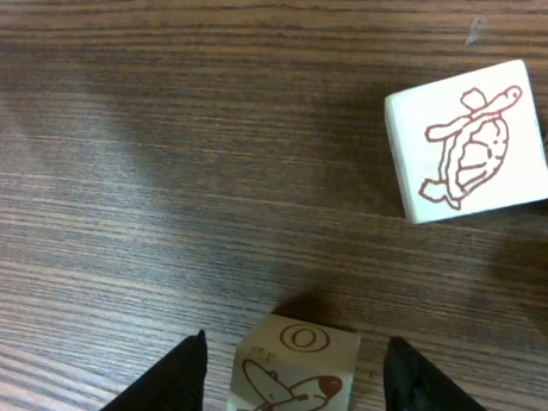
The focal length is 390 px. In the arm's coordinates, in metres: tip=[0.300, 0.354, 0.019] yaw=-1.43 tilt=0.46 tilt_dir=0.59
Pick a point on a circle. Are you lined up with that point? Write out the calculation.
Circle: at (305, 338)
Going straight down, the gripper lands at: (294, 354)
Error right in the image ≈ 0.000 m
Error up in the image ≈ 0.000 m
Image right, in the arm's axes = (cos(yaw), sin(yaw)) = (cos(-1.43), sin(-1.43)) = (0.140, -0.990)
Image up, in the arm's axes = (-sin(yaw), cos(yaw)) = (0.990, 0.140)
Move = error right × image right + error up × image up = 0.000 × (0.140, -0.990) + 0.000 × (0.990, 0.140) = (0.000, 0.000) m
Target = tip + move = (0.300, 0.354) + (0.000, 0.000) = (0.300, 0.354) m
Distance to move = √(0.000² + 0.000²) = 0.000 m
Lined up (within 0.02 m)? 0.000 < 0.02, so yes
